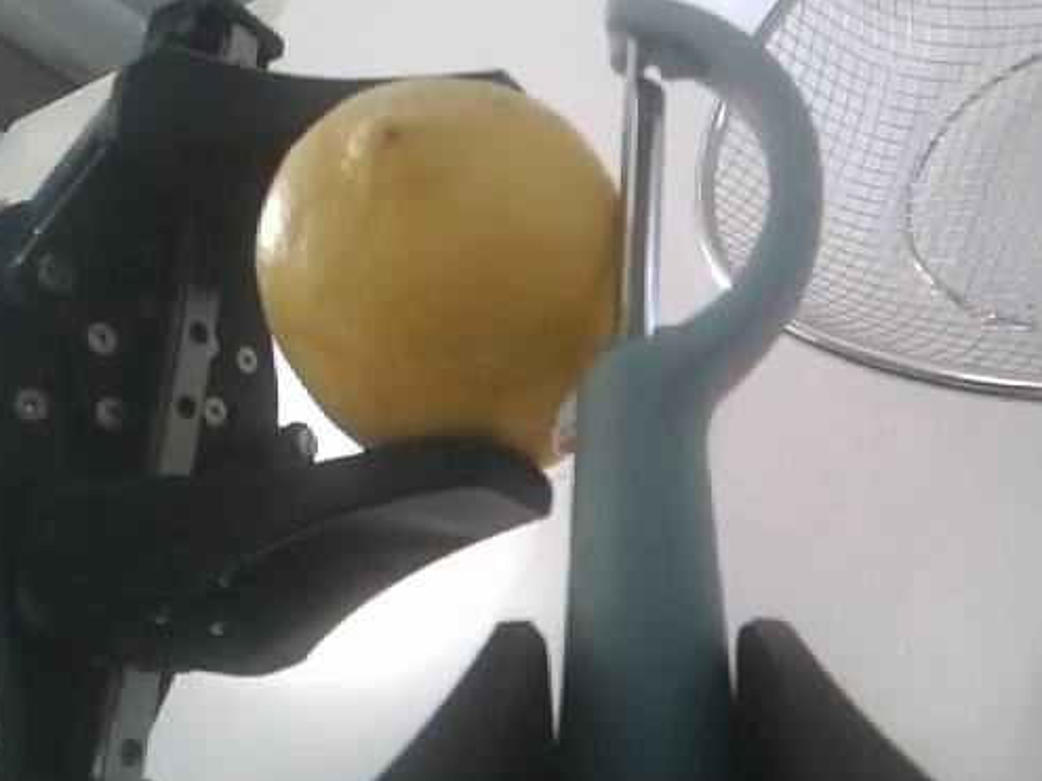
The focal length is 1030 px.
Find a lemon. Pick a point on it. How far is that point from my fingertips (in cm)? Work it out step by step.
Where the fingertips would meet: at (637, 716), depth ≈ 12.0 cm
Lemon: at (438, 228), depth ≈ 13.7 cm
Forward = object depth - fingertip depth = 13.7 - 12.0 = 1.7 cm
Right of the fingertips ≈ -2.6 cm
Down from the fingertips ≈ -6.0 cm
Total distance = √(forward² + right² + down²) = √(1.7² + (-2.6)² + (-6.0)²) = 6.8 cm
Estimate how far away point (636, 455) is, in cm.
11.2
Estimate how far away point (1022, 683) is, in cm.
28.0
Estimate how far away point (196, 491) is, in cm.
16.3
